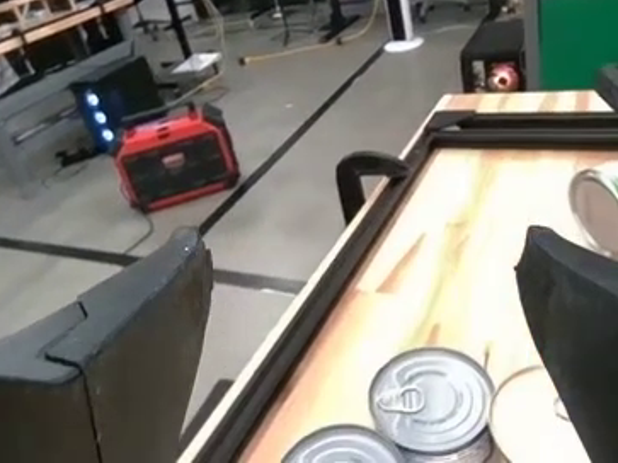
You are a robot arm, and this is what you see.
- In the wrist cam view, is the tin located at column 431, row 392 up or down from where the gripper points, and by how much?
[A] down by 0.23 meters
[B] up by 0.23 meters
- A
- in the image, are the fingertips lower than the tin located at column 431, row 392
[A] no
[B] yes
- A
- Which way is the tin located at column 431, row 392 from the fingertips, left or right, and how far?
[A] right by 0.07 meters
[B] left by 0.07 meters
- A
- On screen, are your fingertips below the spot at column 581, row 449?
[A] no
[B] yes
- A
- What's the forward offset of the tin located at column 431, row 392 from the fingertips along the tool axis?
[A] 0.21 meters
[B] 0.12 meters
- A
